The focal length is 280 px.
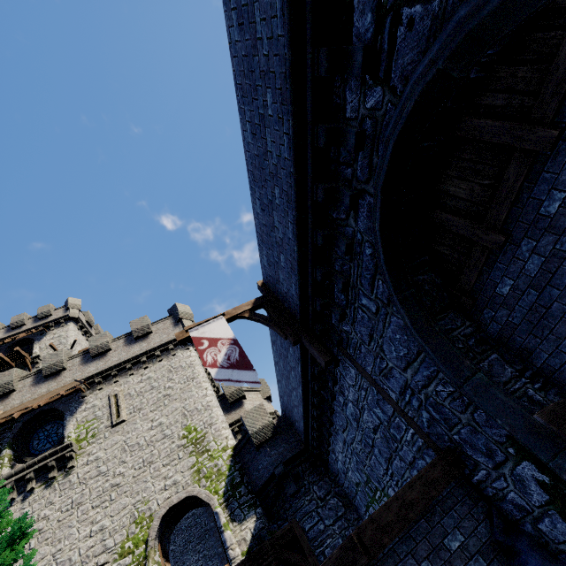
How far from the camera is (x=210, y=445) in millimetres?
16016

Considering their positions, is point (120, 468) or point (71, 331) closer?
point (120, 468)

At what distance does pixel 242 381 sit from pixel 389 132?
600 cm

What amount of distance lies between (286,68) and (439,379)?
5.96 m

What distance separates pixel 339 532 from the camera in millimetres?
12211

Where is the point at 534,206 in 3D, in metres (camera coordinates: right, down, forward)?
(3.28, -1.00, 3.69)

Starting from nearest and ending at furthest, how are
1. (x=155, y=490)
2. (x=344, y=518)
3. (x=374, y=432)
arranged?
(x=374, y=432) < (x=344, y=518) < (x=155, y=490)

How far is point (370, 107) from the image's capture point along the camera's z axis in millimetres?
4141

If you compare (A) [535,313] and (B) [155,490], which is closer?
(A) [535,313]

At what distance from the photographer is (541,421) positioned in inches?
134

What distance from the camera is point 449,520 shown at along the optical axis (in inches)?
197

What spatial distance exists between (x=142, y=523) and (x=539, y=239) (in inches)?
730

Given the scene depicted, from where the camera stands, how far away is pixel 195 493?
14.2m

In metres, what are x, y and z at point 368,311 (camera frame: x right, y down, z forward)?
(1.85, 0.62, 6.12)

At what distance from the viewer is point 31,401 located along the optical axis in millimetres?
18031

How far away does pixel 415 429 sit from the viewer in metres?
6.23

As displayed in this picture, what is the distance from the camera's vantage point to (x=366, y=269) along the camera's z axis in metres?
5.63

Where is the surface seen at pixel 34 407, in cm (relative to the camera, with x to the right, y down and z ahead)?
(-1539, 768, 1750)

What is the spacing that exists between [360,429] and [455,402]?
464 cm

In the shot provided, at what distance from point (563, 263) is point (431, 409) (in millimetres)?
3406

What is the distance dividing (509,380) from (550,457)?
44.0 inches

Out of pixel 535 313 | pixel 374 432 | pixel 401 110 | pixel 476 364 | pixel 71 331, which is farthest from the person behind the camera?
pixel 71 331

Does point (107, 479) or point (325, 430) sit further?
point (107, 479)
